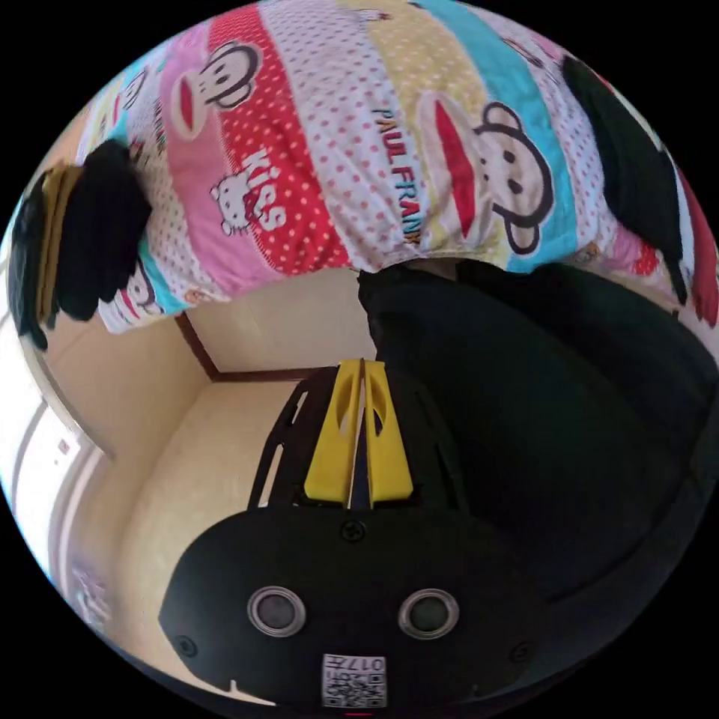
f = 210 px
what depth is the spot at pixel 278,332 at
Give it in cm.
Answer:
approx. 107.6 cm
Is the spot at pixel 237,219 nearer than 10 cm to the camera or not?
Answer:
no
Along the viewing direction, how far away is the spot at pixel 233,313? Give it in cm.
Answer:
approx. 101.6 cm
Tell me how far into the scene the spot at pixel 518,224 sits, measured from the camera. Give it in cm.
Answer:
approx. 17.0 cm
